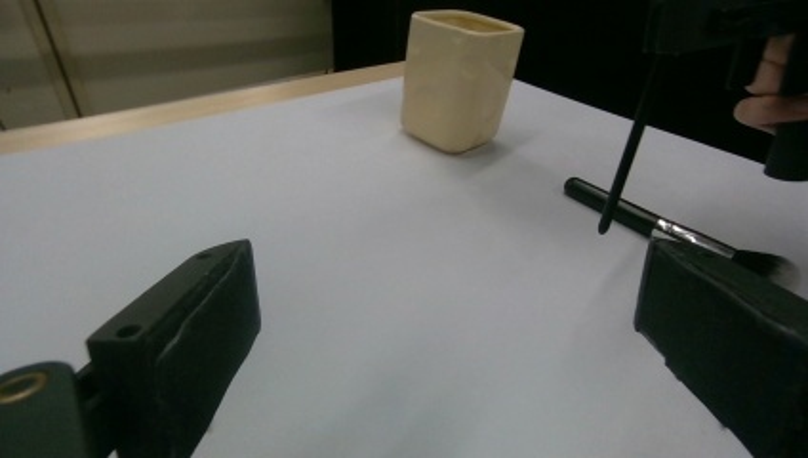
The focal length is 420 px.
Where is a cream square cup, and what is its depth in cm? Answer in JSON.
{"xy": [464, 44], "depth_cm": 32.8}
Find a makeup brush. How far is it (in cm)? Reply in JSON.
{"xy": [767, 264], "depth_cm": 26.9}
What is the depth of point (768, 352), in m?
0.063
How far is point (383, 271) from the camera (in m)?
0.253
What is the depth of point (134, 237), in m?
0.250
